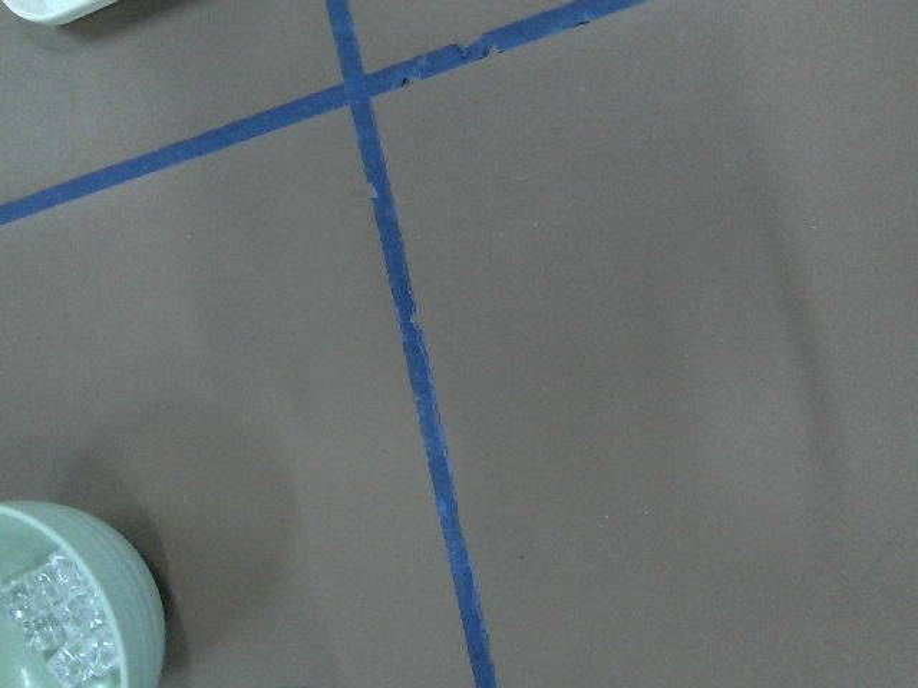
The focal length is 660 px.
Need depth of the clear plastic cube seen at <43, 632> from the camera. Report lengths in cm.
33.5 centimetres

